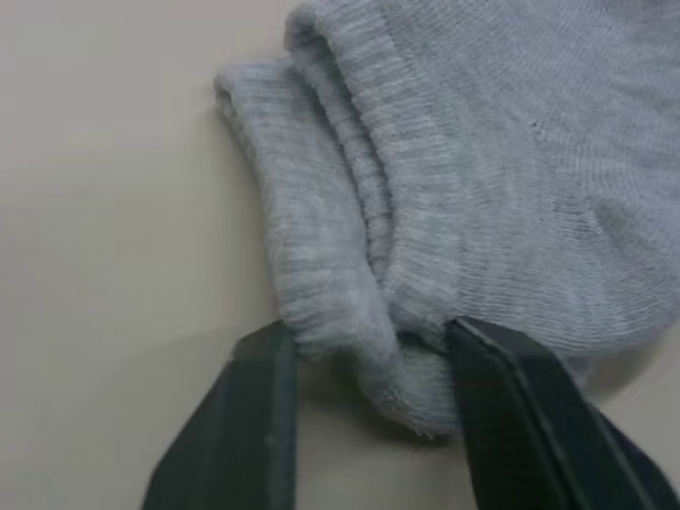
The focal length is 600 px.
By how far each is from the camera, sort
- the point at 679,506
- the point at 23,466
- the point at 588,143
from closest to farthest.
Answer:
the point at 679,506, the point at 23,466, the point at 588,143

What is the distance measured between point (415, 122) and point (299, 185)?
24mm

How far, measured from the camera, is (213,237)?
0.353 ft

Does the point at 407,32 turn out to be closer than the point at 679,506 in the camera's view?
No

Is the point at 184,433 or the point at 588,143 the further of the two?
the point at 588,143

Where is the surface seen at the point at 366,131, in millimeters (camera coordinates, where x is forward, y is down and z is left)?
(108, -22, -5)

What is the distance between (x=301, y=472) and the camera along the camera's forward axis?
9.0 centimetres

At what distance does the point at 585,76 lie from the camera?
138mm

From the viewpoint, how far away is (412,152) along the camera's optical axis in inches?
4.13

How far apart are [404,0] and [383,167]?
3.2 centimetres

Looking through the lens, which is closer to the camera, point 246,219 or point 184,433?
point 184,433

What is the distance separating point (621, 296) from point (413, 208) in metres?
0.04

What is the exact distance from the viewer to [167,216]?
111mm

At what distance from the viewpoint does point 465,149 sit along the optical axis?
0.361ft

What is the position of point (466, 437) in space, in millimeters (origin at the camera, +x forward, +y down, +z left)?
(84, 26, -18)

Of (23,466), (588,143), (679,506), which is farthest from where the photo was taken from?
(588,143)

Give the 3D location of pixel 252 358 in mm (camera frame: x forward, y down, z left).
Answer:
(76, 13, 11)

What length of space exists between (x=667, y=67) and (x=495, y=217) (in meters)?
0.07

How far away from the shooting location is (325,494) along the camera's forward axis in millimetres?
88

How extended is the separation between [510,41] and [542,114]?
1.7cm

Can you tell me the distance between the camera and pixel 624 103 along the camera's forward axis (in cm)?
13.6

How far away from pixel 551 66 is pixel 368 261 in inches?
2.71

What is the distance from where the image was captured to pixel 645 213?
0.381 ft
